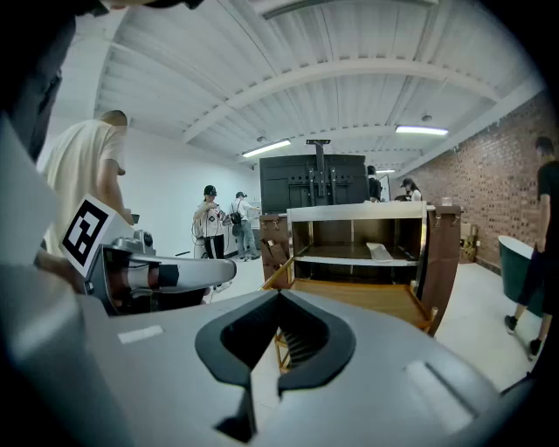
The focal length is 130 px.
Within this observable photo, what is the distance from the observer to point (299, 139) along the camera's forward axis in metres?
3.051

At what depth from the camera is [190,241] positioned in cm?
232.1

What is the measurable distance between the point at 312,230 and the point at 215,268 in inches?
43.75

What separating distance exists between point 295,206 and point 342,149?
368.3cm

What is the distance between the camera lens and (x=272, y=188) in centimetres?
135.7

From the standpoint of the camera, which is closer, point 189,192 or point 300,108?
point 300,108

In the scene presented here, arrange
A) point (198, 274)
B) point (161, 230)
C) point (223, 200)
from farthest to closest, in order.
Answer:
point (223, 200) → point (161, 230) → point (198, 274)

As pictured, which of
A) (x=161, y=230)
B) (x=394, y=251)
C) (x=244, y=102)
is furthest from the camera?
(x=161, y=230)

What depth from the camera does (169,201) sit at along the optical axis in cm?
198.7

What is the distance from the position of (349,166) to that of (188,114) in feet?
9.018

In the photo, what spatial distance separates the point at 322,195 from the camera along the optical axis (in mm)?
1250

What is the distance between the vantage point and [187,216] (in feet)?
7.531

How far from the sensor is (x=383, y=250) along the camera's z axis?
0.704 m

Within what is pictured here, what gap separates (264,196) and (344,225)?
84.1 cm

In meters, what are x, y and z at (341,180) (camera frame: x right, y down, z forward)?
(0.613, -0.435, 1.225)

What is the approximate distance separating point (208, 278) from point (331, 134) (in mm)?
3732

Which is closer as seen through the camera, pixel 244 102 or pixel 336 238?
pixel 336 238

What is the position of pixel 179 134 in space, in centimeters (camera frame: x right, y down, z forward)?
(-211.2, -186.6, 203.1)

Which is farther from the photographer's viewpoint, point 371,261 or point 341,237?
point 341,237

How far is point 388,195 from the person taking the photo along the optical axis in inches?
83.30

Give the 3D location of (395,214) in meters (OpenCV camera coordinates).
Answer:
(0.546, -0.044, 0.515)

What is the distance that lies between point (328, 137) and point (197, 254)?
12.117 feet

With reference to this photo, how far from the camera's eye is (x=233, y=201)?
346.0 centimetres
